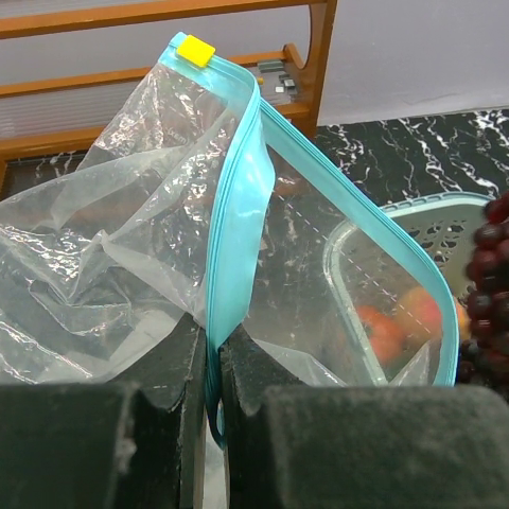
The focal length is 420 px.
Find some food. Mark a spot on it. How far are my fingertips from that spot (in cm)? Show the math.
Where the fingertips would meet: pixel (214, 310), depth ≈ 14.9 cm
Food: pixel (386, 334), depth ≈ 20.4 cm
Forward = object depth - fingertip depth = 20.4 - 14.9 = 5.5 cm
Right of the fingertips ≈ 8.4 cm
Down from the fingertips ≈ 1.9 cm
Distance = √(forward² + right² + down²) = √(5.5² + 8.4² + 1.9²) = 10.2 cm
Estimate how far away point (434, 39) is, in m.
0.659
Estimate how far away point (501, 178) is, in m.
0.640
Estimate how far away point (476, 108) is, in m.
0.742
